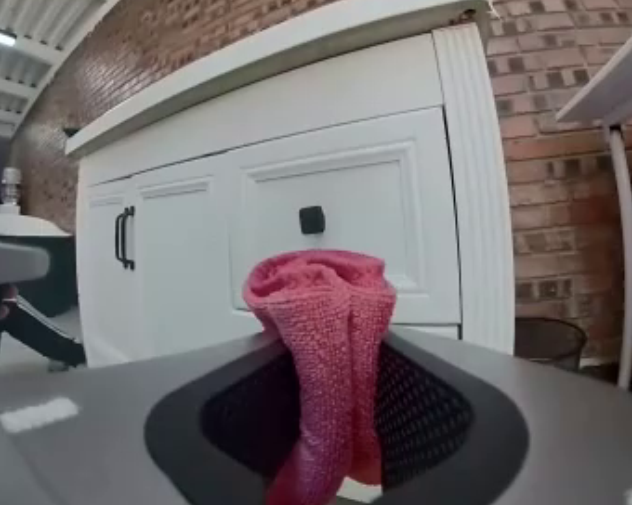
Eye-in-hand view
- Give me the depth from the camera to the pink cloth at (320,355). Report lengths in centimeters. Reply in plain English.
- 8.8 centimeters from the camera.
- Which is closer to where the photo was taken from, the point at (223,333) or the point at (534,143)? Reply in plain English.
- The point at (223,333) is in front.
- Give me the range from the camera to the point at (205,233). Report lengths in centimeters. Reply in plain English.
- It's roughly 42.1 centimeters from the lens.
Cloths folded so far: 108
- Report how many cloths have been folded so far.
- 108 cloths
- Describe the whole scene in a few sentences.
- A gripper holds a pink cloth in front of a white cabinet with dark handles and a dark square knob. Behind the cabinet is a brick wall, and a dark mesh basket sits on the floor to the right.
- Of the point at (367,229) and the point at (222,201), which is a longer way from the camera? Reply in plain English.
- My answer is the point at (222,201).
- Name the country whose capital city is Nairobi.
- Nairobi is the capital of Kenya.
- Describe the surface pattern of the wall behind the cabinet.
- Reddish-brown bricks in rows
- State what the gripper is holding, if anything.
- The gripper is holding a pink textured cloth.
